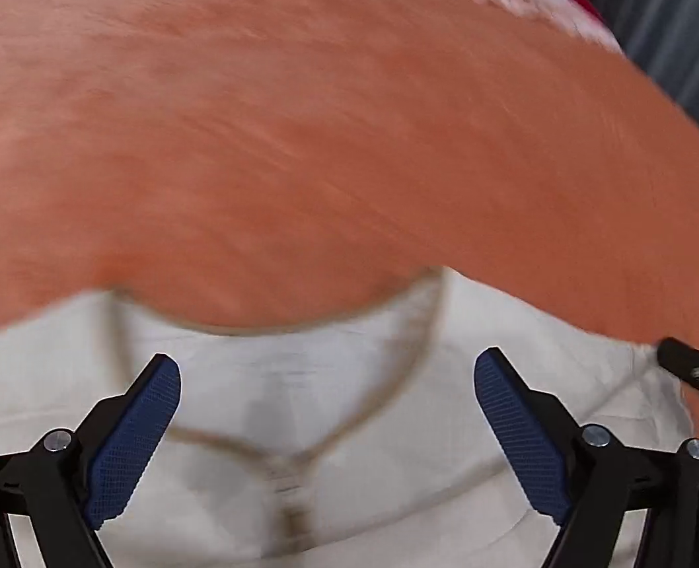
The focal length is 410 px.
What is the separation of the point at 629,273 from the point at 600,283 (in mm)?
51

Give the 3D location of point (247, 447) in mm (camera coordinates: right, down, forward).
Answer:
(-42, 71, 161)

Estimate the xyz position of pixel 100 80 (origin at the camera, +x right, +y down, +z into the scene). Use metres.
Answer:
(-0.244, -0.194, 0.307)

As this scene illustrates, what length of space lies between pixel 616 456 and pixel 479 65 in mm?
554

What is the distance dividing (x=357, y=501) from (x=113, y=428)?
0.116 m

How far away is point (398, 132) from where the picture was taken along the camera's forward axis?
0.337m

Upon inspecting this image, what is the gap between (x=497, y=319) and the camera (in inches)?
8.09

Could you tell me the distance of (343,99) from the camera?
35.2cm

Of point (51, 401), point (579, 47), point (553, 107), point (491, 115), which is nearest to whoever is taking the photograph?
point (51, 401)

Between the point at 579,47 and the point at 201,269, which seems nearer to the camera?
the point at 201,269

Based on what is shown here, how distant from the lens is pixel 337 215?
0.876 ft

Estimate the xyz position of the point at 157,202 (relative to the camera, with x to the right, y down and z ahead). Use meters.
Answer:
(-0.126, -0.052, 0.242)

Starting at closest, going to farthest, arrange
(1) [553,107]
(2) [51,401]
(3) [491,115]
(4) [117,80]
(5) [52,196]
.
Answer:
(2) [51,401]
(5) [52,196]
(4) [117,80]
(3) [491,115]
(1) [553,107]

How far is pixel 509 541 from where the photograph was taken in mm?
150

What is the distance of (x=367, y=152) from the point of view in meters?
0.312

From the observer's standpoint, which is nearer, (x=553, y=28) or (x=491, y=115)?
(x=491, y=115)

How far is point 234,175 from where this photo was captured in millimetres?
270

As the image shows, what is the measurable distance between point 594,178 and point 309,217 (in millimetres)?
329

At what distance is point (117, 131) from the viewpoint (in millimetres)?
272

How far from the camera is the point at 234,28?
0.411 m

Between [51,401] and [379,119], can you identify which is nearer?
[51,401]

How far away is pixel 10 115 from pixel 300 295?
331mm

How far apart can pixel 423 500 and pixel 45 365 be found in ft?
0.590
